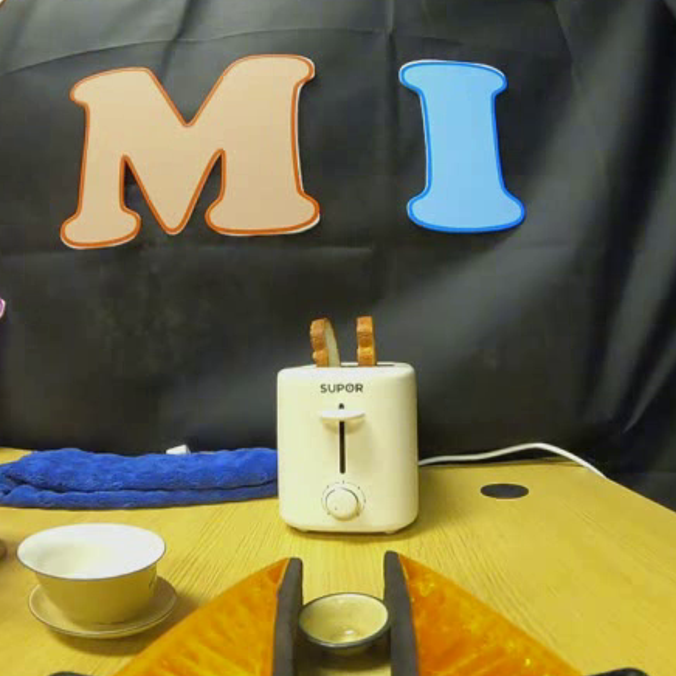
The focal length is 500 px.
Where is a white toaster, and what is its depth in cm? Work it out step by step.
Pixel: (343, 403)
Endpoints: (278, 450), (416, 447)
Span in the image = √((416 - 278)² + (450 - 447)²) = 138 px
Actual span ≈ 12.5 cm
Depth = focal length × actual span / span in the image = 500 × 12.5 / 138 = 45.3 cm
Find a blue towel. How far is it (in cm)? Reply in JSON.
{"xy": [61, 478], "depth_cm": 47.3}
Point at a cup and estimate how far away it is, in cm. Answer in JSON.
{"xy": [89, 558], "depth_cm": 24.7}
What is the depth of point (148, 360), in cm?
70.7
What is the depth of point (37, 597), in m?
0.23
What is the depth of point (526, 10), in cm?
67.6
